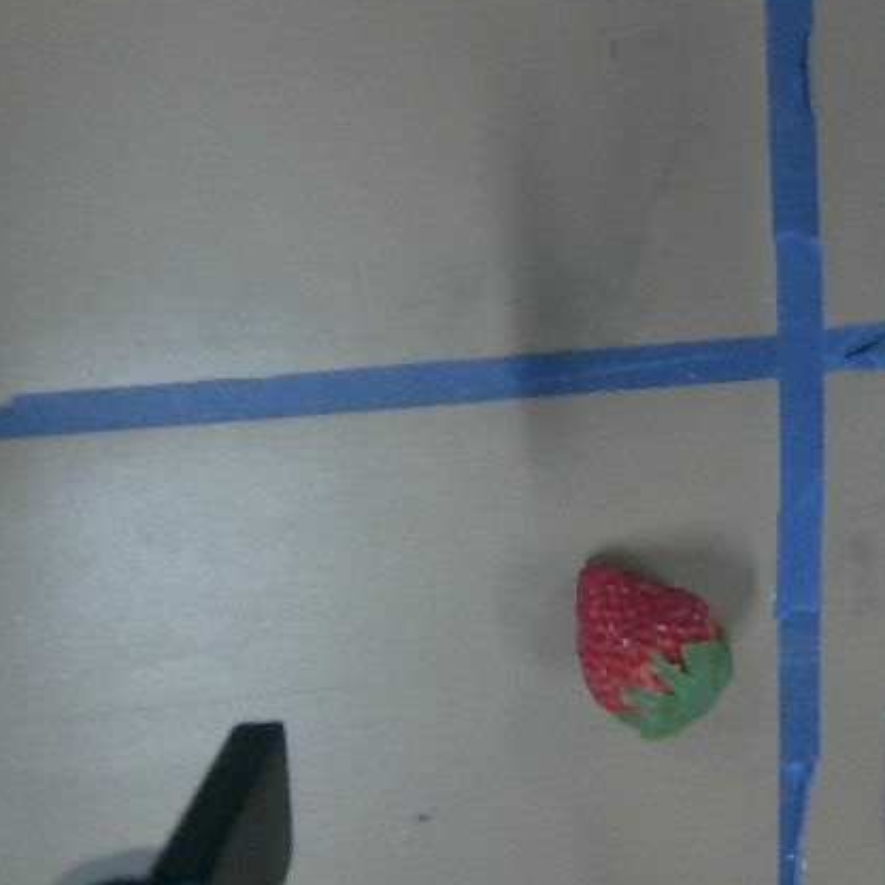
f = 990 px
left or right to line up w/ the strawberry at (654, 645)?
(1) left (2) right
(2)

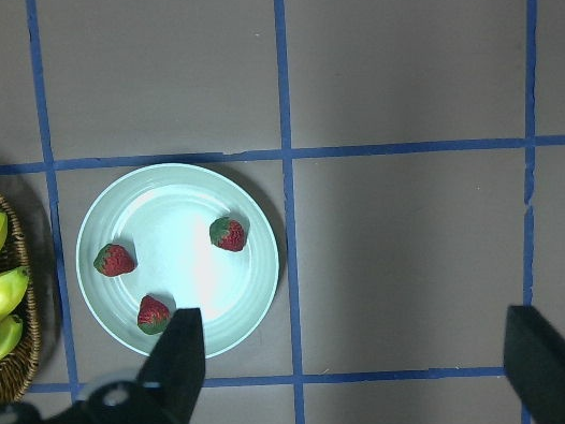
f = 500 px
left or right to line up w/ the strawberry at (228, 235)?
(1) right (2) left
(2)

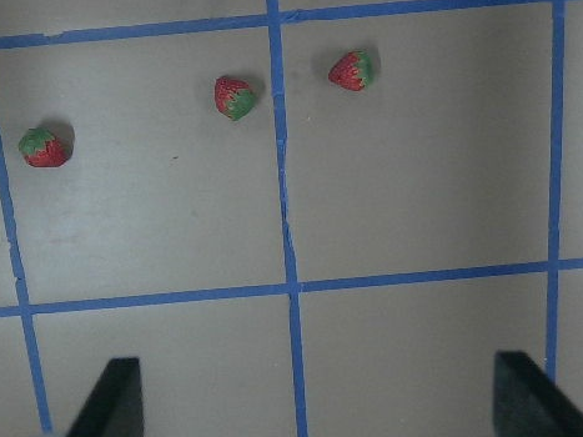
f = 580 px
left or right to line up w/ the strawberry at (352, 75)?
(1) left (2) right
(2)

